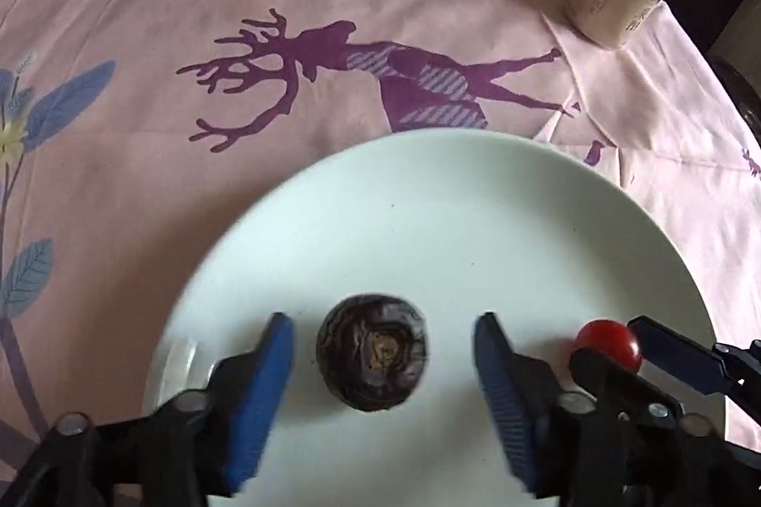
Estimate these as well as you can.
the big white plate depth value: 18.3 cm
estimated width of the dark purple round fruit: 3.8 cm
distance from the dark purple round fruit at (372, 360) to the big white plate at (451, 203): 7.9 cm
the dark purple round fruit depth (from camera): 13.4 cm
